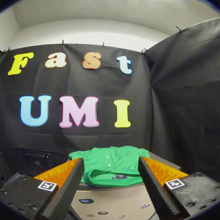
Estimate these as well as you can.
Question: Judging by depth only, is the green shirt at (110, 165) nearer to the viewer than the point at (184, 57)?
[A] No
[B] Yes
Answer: [B]

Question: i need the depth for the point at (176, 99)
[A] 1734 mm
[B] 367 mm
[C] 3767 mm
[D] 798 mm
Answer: [D]

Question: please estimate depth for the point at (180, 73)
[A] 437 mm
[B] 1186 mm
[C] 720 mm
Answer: [C]

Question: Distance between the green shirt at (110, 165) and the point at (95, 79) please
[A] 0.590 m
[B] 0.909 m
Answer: [B]

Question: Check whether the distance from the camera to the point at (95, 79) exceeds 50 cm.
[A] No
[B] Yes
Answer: [B]

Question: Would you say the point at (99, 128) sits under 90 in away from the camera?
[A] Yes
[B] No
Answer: [A]

